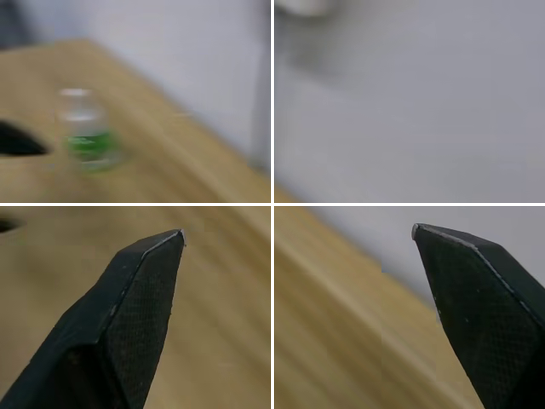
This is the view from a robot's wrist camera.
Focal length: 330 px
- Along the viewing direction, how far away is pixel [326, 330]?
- 24.8 cm
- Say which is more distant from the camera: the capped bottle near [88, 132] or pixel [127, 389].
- The capped bottle near [88, 132]
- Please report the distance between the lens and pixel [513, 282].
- 6.5 cm
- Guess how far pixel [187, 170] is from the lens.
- 34.2 cm
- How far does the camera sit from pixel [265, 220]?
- 31.4 cm
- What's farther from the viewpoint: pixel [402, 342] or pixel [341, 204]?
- Pixel [341, 204]
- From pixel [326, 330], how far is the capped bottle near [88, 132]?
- 27.3 cm
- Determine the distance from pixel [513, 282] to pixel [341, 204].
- 25.5 cm
